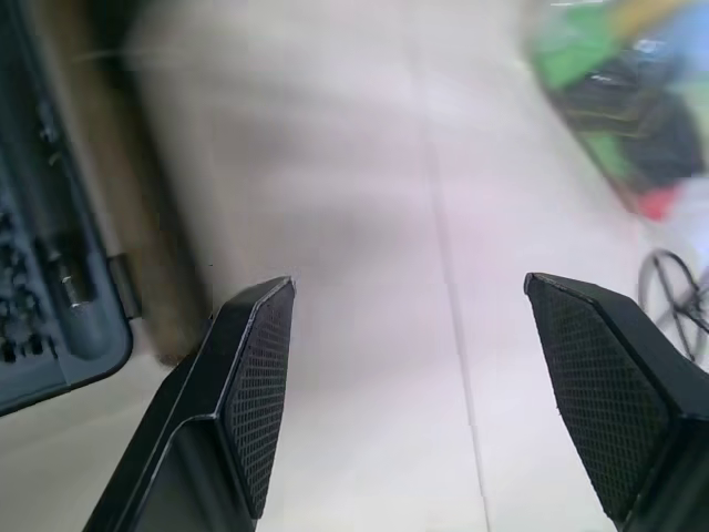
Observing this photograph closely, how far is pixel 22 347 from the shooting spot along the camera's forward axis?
155 millimetres

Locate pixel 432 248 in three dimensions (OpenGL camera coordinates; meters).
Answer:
(0.058, 0.012, -0.302)

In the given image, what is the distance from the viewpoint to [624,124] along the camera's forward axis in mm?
369

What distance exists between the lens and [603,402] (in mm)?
71

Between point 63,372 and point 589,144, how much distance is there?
1.409ft

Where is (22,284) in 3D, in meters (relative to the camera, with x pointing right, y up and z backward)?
(-0.118, -0.007, -0.156)

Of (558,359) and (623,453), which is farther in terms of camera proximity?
(558,359)

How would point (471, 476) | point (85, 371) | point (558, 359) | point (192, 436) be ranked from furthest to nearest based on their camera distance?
point (471, 476), point (85, 371), point (558, 359), point (192, 436)

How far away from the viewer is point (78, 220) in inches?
6.60

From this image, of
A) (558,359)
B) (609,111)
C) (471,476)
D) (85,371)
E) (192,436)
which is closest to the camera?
(192,436)

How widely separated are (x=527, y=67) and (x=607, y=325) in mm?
400

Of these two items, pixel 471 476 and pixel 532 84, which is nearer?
pixel 471 476

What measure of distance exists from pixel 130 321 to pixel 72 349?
0.022 metres

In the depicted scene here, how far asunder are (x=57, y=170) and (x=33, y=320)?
0.058 m

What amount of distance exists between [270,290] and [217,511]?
1.55 inches

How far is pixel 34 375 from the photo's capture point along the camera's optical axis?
156 millimetres

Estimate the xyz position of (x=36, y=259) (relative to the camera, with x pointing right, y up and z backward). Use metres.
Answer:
(-0.115, 0.002, -0.159)

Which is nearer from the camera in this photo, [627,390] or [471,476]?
[627,390]

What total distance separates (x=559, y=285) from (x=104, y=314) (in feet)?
0.529

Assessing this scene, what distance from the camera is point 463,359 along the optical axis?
0.947ft

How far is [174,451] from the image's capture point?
55 mm

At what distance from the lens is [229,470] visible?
0.062 metres

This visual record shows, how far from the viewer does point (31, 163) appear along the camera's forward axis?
16.2 centimetres
